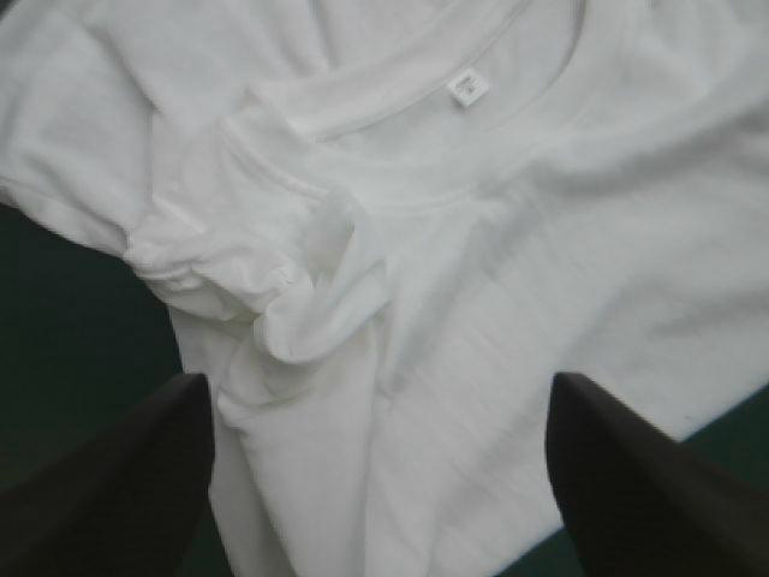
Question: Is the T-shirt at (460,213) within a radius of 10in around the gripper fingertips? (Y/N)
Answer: Y

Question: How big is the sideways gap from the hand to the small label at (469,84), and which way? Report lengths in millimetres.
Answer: 41 right

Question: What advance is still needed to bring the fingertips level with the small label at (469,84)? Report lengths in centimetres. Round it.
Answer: 18

